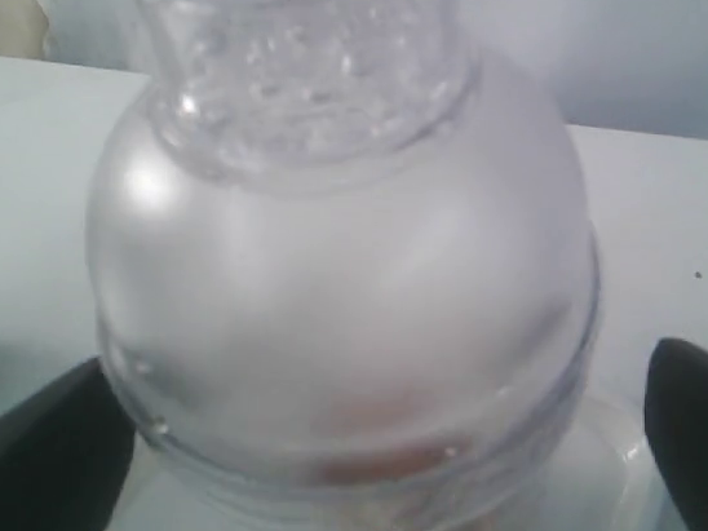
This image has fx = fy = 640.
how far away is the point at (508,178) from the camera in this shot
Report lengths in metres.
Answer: 0.347
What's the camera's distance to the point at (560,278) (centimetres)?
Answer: 29.6
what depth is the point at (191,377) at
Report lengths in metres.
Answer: 0.277
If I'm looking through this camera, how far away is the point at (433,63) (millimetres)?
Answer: 402
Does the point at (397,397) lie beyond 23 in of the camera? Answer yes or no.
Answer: no
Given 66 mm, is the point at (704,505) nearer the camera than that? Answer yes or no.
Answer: no
